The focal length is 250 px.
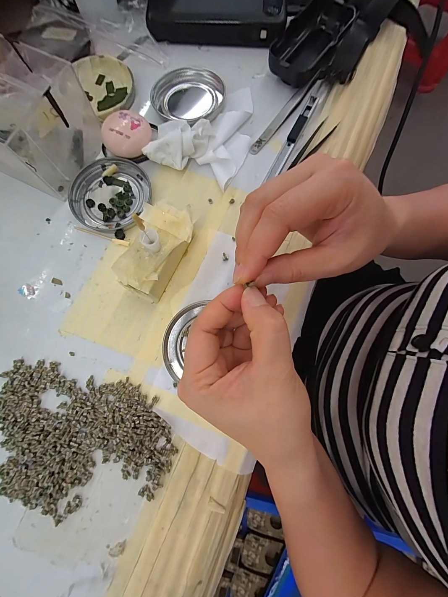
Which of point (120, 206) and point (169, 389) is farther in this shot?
point (120, 206)

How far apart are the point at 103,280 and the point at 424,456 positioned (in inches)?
11.03

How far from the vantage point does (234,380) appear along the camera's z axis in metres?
0.14

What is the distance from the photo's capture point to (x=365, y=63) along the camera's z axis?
0.29 metres

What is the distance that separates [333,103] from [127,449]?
39.6 centimetres

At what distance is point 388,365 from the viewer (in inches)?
8.19

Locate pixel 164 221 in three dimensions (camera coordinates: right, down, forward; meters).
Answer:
(-0.051, -0.066, 0.212)

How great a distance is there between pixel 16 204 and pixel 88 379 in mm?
196

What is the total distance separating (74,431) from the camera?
0.653ft

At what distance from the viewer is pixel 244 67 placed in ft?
0.96

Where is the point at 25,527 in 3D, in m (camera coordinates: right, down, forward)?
(-0.157, 0.181, 0.188)

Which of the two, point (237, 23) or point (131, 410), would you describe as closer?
point (131, 410)

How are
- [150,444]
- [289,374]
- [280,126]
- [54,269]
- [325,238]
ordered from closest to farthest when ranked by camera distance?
[289,374], [325,238], [150,444], [54,269], [280,126]

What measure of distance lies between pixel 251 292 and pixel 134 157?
0.21 meters

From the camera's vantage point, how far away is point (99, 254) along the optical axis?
24.0 cm

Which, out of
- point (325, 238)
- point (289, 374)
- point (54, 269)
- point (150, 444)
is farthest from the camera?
point (54, 269)

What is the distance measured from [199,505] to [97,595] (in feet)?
0.32

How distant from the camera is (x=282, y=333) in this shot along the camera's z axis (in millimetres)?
131

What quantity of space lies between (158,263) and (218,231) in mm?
75

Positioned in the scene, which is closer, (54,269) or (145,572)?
(145,572)

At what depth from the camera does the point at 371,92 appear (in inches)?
10.86

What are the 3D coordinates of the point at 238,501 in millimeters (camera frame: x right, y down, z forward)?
(12, 167, 197)

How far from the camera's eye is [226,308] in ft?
0.49
